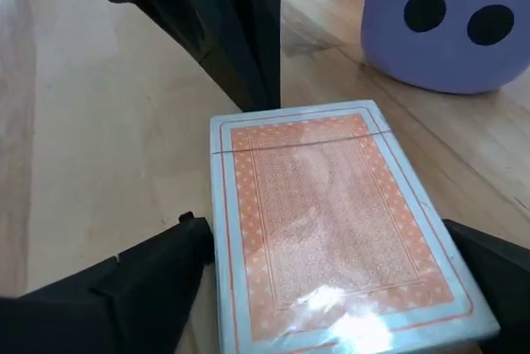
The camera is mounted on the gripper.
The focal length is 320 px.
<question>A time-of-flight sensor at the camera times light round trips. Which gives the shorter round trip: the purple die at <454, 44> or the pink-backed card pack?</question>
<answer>The pink-backed card pack.</answer>
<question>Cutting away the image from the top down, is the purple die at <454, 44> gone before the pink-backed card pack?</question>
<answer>Yes.</answer>
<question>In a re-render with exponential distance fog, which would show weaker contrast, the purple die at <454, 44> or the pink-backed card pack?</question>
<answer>The purple die.</answer>
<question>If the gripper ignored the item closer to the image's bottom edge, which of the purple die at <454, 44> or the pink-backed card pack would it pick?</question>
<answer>The purple die.</answer>
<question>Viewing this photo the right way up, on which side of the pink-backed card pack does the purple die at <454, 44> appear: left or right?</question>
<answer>Right.</answer>
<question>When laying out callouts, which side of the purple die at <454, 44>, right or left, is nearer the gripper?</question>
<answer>Left.</answer>
